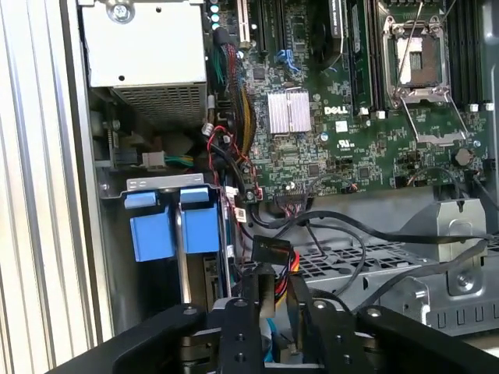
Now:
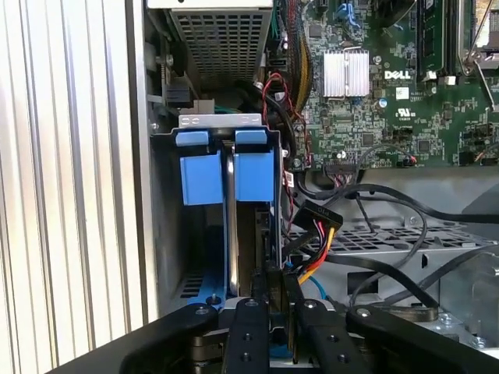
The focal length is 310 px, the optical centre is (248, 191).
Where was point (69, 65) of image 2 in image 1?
[20, 112]
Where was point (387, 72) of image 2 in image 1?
[326, 108]
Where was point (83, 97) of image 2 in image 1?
[35, 143]
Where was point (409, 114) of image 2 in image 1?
[349, 144]
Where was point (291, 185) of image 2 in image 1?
[243, 221]
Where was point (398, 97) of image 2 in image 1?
[337, 130]
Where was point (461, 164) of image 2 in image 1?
[397, 186]
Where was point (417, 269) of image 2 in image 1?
[360, 291]
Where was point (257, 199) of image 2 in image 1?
[204, 251]
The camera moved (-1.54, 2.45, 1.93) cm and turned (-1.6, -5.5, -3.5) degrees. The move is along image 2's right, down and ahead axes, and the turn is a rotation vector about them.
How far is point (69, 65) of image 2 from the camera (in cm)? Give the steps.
Same point in image 1: (20, 112)
Lens distortion: small
Corrected for the turn = (20, 112) rotated by (1.6, 5.5, 3.5) degrees = (66, 96)
Parallax in y = 96 - 65 = 31 px
Pixels from centre = 96 - 191 = -95 px
Depth = (focal length * move down - pixels from centre * move ahead) / parallax = (310 * 2.45 - (-95) * 1.93) / 31 = (759.5 - (-183.35)) / 31 = 942.85 / 31 = 30.4 cm
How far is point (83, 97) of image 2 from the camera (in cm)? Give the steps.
Same point in image 1: (35, 143)
Lens distortion: small
Corrected for the turn = (35, 143) rotated by (1.6, 5.5, 3.5) degrees = (79, 126)
Parallax in y = 126 - 97 = 29 px
Pixels from centre = 126 - 191 = -65 px
Depth = (focal length * move down - pixels from centre * move ahead) / parallax = (310 * 2.45 - (-65) * 1.93) / 29 = (759.5 - (-125.45)) / 29 = 884.95 / 29 = 30.5 cm
